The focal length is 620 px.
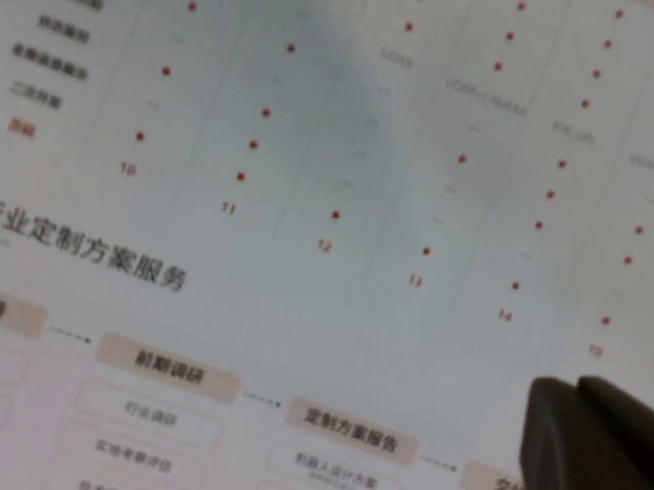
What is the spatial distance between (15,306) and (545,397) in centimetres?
12.7

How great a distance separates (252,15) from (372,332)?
0.090 metres

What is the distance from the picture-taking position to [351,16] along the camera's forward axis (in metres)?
0.166

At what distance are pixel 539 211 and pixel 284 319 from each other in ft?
0.250

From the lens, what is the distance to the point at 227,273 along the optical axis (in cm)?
16.2

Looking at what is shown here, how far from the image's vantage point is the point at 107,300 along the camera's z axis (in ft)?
0.523

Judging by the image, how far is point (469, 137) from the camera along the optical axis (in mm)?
169

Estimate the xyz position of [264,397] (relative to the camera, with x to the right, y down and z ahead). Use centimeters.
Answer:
(-1.6, 3.7, 16.3)

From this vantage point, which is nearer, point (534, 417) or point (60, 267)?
point (534, 417)

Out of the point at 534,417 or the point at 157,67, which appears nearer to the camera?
the point at 534,417

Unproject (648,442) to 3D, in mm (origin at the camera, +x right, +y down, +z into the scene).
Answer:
(48, 27, 92)

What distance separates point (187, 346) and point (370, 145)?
72 millimetres

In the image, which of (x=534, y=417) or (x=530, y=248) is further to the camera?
(x=530, y=248)

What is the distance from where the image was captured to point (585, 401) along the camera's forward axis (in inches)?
4.09

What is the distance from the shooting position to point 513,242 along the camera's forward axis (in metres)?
0.172

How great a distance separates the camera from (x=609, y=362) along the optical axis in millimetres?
173

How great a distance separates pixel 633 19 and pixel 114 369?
0.550 feet

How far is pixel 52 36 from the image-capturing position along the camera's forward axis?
0.158m

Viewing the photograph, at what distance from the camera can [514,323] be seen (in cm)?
17.2

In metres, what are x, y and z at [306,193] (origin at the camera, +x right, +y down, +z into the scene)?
(-0.005, -0.017, 0.165)

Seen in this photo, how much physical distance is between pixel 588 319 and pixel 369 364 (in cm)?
6.2
